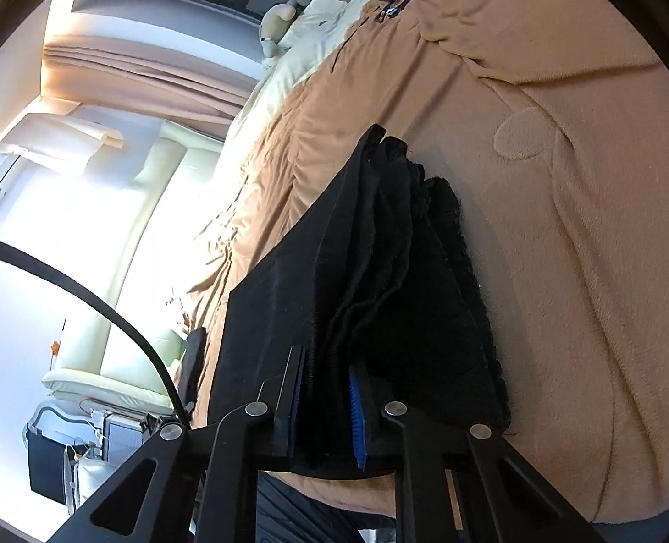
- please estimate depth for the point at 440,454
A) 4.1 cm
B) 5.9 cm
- B) 5.9 cm
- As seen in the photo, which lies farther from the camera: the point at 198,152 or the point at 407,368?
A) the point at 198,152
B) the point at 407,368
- A) the point at 198,152
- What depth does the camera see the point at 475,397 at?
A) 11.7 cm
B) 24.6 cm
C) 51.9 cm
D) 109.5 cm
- A) 11.7 cm
